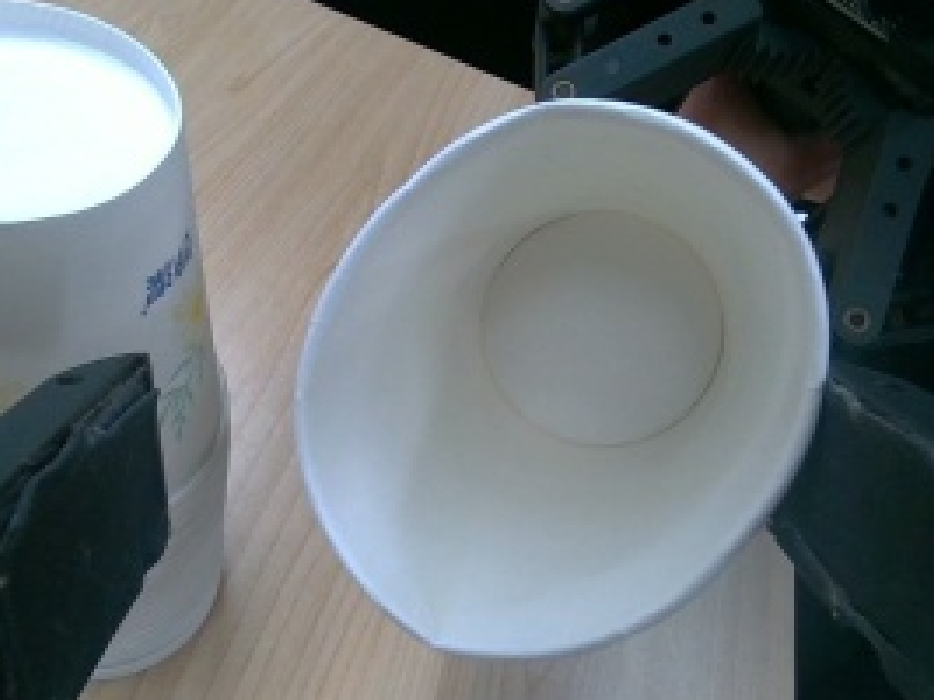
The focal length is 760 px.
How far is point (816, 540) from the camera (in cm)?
8.6
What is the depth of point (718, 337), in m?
0.126
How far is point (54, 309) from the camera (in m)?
0.112
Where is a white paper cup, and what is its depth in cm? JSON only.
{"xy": [564, 362], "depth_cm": 12.4}
